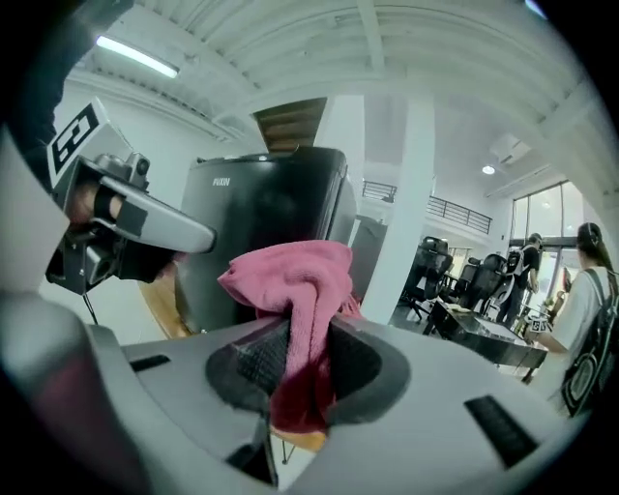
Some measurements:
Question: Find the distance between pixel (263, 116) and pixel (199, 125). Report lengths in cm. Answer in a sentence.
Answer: The distance separating pixel (263, 116) and pixel (199, 125) is roughly 136.1 cm.

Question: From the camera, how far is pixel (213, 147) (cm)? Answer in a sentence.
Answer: The z-distance from the camera to pixel (213, 147) is 260.7 cm.

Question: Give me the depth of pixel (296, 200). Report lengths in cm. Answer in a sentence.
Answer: From the viewpoint of this photo, pixel (296, 200) is 18.8 cm away.

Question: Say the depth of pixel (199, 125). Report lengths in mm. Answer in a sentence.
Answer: From the lens, pixel (199, 125) is about 1932 mm away.

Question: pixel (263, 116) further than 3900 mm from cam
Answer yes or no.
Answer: No.

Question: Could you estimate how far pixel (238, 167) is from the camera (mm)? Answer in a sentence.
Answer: From the viewpoint of this photo, pixel (238, 167) is 212 mm away.

